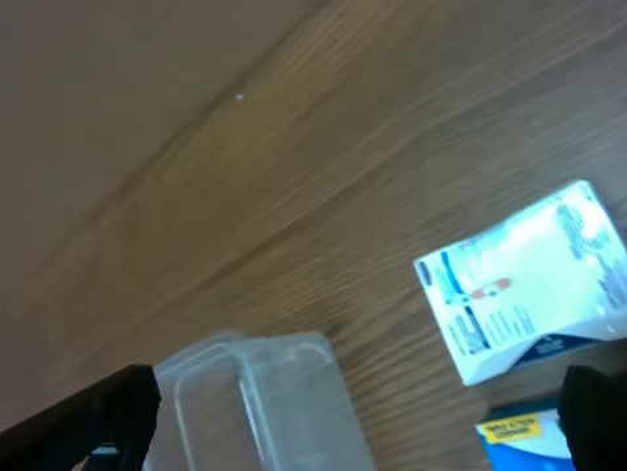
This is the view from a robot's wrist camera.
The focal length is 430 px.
1. If the picture stays fixed, which way must the frame move to put the container near <216, 424> in the centre, left or right?
left
2. If air were blown at the box near <534, 287> from the outside inward toward the photo's middle, which way would the box near <534, 287> be pushed, right or left?
left
